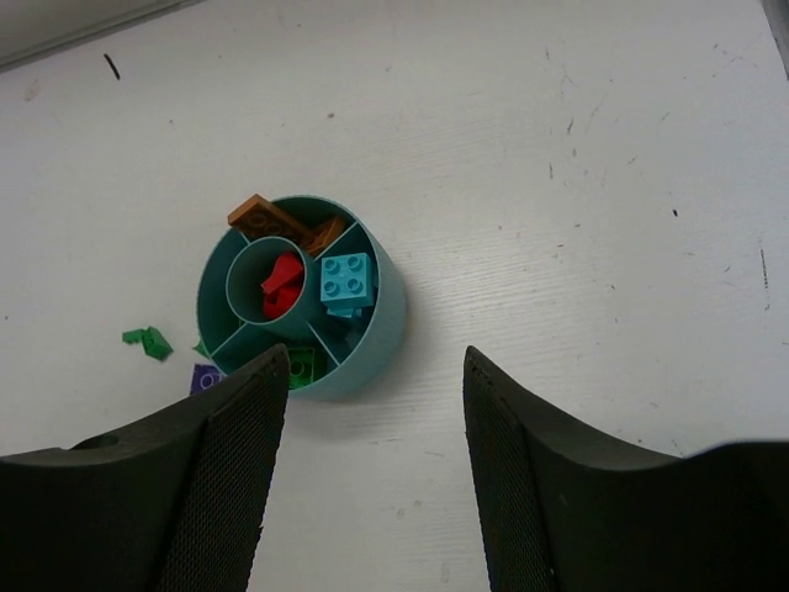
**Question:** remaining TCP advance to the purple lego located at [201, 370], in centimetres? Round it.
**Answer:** 15 centimetres along the approach axis.

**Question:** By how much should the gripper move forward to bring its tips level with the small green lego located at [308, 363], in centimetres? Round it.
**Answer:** 12 centimetres forward.

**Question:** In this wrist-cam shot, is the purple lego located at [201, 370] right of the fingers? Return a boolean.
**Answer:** false

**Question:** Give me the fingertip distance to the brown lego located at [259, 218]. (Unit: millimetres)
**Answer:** That's about 253 millimetres.

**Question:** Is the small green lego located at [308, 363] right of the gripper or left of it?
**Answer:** My answer: left.

